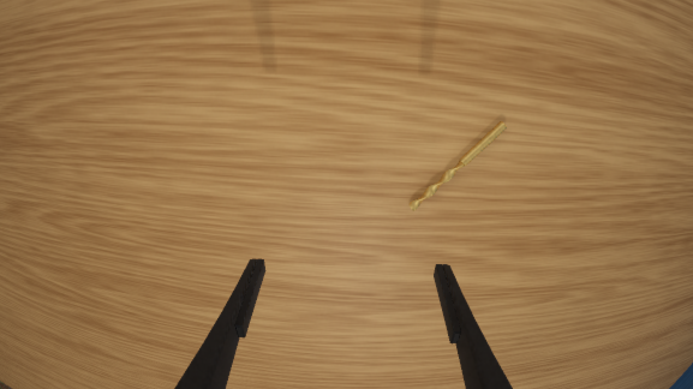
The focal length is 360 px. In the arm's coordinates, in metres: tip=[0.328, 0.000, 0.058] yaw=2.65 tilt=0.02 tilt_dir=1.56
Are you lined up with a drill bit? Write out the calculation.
Drill bit: at (461, 163)
Going straight down, the gripper lands at: (351, 183)
Gap right in the image ~ 0.051 m
Gap up in the image ~ 0.013 m
Image right, in the arm's axes = (cos(yaw), sin(yaw)) = (cos(2.65), sin(2.65)) = (-0.882, 0.472)
Image up, in the arm's axes = (-sin(yaw), cos(yaw)) = (-0.472, -0.882)
Move = gap right * image right + gap up * image up = 0.051 * (-0.882, 0.472) + 0.013 * (-0.472, -0.882) = (-0.051, 0.013) m
Target = tip + move = (0.328, 0.000) + (-0.051, 0.013) = (0.277, 0.013) m
Length of the move = sqrt((-0.051)**2 + 0.013**2) = 0.053 m
Lined up (within 0.02 m)? 0.053 >= 0.02, so no
